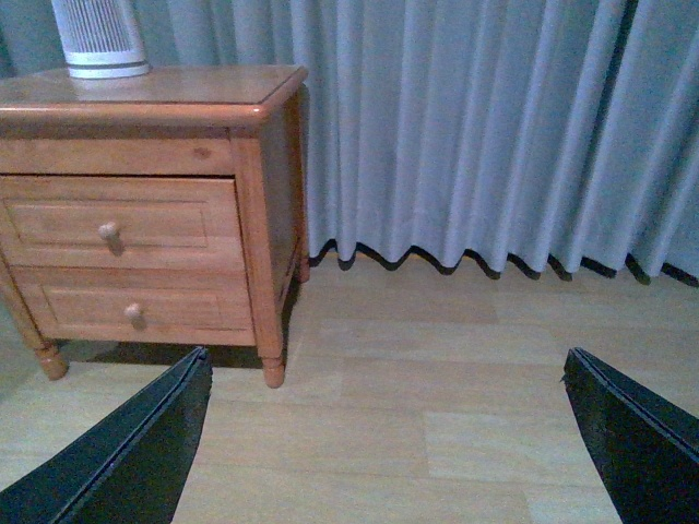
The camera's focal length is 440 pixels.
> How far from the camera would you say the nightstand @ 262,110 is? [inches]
20.5 inches.
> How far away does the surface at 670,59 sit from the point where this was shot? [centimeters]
80.5 centimeters.
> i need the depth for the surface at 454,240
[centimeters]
104.3 centimeters.
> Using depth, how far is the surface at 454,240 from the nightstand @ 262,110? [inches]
25.4 inches.
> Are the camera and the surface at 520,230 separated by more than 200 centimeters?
No.
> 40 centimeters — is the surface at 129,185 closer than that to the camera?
No.
